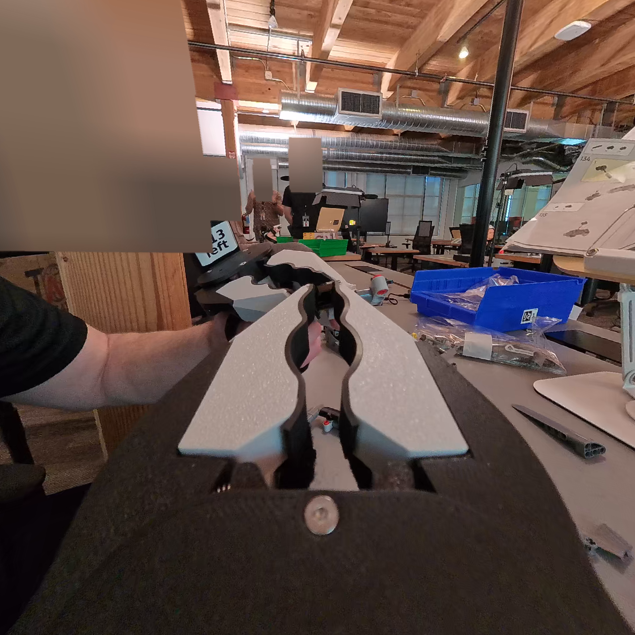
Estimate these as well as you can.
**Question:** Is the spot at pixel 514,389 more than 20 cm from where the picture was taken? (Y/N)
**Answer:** Y

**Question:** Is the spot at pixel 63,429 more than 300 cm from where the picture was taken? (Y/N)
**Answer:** N

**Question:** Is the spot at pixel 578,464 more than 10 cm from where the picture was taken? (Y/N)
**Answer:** Y

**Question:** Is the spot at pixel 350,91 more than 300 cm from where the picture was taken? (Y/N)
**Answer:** Y

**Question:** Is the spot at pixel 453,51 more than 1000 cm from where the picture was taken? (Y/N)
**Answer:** N

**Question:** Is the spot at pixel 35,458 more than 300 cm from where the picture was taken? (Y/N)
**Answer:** N

